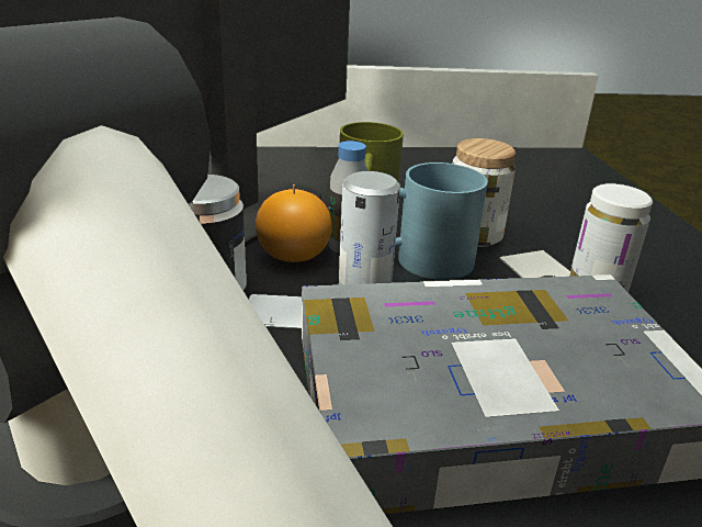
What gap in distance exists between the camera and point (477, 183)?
27.73 inches

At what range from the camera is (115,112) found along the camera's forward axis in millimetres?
287

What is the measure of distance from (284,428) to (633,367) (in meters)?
0.350

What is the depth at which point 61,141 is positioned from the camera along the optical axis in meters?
0.270

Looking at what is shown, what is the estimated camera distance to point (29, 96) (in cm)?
26.4

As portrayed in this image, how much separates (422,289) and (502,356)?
0.359 feet

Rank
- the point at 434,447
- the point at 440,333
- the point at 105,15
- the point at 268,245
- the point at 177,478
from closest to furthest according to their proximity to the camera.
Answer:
the point at 177,478 < the point at 434,447 < the point at 440,333 < the point at 105,15 < the point at 268,245

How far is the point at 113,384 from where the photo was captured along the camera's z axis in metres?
0.234

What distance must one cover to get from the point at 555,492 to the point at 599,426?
5.8 cm

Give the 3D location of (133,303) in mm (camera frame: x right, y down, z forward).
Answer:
(-81, 15, 242)

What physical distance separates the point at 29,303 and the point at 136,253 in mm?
51

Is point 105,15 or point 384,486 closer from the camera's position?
point 384,486

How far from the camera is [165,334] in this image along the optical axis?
0.777 ft

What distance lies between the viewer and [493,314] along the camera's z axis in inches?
21.17

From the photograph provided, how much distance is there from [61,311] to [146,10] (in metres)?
0.470

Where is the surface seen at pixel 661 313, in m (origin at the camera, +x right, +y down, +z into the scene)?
(0.329, 0.053, 0.654)

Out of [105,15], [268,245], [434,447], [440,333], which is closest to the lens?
[434,447]

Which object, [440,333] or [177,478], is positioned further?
[440,333]

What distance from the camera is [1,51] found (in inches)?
10.59

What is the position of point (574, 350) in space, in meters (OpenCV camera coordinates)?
(0.178, 0.070, 0.497)

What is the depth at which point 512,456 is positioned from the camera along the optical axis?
413mm

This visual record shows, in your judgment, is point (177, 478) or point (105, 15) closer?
point (177, 478)

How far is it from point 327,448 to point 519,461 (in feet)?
0.736
